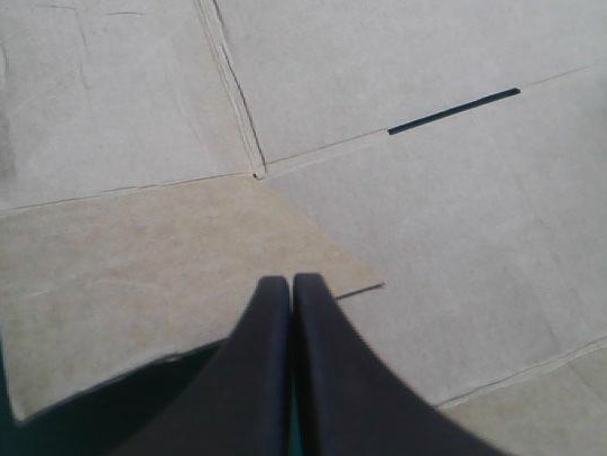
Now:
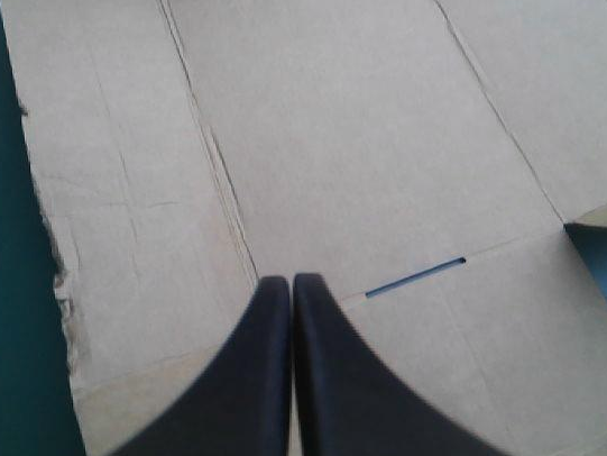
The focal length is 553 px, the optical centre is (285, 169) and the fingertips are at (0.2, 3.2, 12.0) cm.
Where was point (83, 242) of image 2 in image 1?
[13, 44]
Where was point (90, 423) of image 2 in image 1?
[4, 246]
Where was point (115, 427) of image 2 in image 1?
[39, 249]
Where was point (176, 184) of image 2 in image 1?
out of view
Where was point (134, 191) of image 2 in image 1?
out of view
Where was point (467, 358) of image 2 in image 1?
[521, 205]
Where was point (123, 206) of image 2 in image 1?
[70, 10]
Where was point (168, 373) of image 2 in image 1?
[124, 201]
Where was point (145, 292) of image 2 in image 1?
[96, 108]
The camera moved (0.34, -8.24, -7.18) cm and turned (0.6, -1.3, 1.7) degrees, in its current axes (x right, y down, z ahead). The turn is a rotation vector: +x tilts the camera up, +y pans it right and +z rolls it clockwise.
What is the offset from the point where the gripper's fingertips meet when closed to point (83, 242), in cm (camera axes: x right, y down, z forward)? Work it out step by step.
In image 1: (13, 44)
Lens distortion: small
Without the rotation = (13, 44) rotated by (-0.6, 1.3, -1.7) degrees = (26, 59)
Parallax in y = 59 - 242 = -183 px
Pixels from centre = 59 - 169 = -110 px
Depth = (focal length × move down - pixels from centre × move ahead) / parallax = (553 × (-8.24) - (-110) × (-7.18)) / (-183) = (-4556.72 - 789.8) / (-183) = -5346.52 / (-183) = 29.2 cm
Right of the camera = (x - centre x) × depth / focal length = (83 - 285) × 29.2 / 553 = -10.7 cm
Down from the camera = (y - centre y) × depth / focal length = (242 - 169) × 29.2 / 553 = 3.9 cm
Offset = (right, down, depth) - fingertips = (-10.7, 3.9, 29.2) - (0.2, 3.2, 12.0) = (-10.9, 0.7, 17.2) cm
Between the fingers? no
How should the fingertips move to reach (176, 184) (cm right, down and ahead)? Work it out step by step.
In image 1: out of view, so can't triangulate
Estimated depth ≈ 32.0 cm
Right of the camera = (x - centre x) × depth / focal length = (176 - 285) × 32.0 / 553 = -6.3 cm
Down from the camera = (y - centre y) × depth / focal length = (184 - 169) × 32.0 / 553 = 0.9 cm
Offset = (right, down, depth) - fingertips = (-6.3, 0.9, 32.0) - (0.2, 3.2, 12.0) = (-6.5, -2.3, 20.0) cm
Between the fingers? no
